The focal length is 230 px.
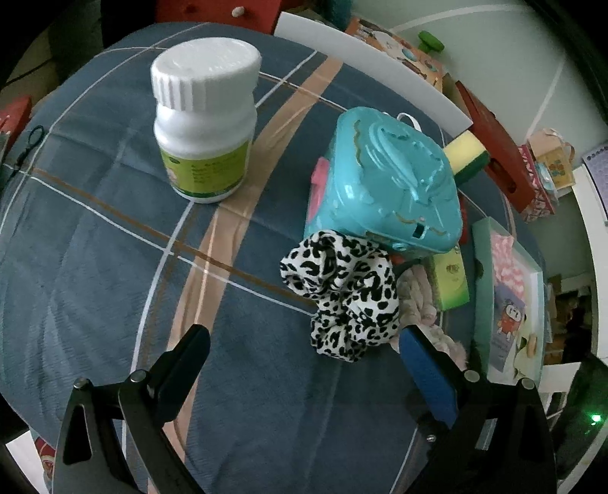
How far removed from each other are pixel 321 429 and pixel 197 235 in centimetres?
16.6

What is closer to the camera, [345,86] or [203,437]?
[203,437]

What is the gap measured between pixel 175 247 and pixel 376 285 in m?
0.128

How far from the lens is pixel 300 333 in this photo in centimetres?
15.5

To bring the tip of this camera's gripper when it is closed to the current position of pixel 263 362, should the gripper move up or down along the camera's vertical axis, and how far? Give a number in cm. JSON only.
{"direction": "down", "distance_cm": 3.2}

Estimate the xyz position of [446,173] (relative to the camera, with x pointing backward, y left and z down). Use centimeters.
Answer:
(-12.0, -9.0, -5.6)

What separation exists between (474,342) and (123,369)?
324 millimetres

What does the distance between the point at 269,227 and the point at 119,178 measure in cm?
13.4

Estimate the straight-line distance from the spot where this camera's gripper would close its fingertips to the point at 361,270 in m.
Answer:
0.045

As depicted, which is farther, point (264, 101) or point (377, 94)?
point (377, 94)

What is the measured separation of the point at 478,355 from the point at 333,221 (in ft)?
0.734

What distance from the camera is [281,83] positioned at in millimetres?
210

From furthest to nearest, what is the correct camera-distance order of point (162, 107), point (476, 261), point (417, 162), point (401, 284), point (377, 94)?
point (377, 94) → point (476, 261) → point (401, 284) → point (417, 162) → point (162, 107)

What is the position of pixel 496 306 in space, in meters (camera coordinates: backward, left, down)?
(-0.206, -0.233, 0.054)

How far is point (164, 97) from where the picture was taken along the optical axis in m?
0.074

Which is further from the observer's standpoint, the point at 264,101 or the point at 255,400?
the point at 264,101

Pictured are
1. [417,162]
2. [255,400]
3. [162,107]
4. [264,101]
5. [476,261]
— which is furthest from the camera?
[476,261]

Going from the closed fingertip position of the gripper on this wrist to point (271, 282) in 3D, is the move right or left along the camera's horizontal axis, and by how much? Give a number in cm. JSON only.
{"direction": "left", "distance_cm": 2.1}

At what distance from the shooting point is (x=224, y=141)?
10.8 centimetres

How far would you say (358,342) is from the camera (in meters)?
0.141

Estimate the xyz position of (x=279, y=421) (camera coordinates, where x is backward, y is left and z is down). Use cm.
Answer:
(-13.3, 1.6, 11.0)

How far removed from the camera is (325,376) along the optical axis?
0.152m

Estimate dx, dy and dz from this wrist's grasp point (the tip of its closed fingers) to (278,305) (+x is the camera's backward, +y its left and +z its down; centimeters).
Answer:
(-2.5, 1.6, -0.5)

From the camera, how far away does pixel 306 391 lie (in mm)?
145

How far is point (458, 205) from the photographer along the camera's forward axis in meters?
0.116

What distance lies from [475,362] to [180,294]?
28.6cm

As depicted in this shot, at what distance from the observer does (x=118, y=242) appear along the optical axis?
5.01 inches
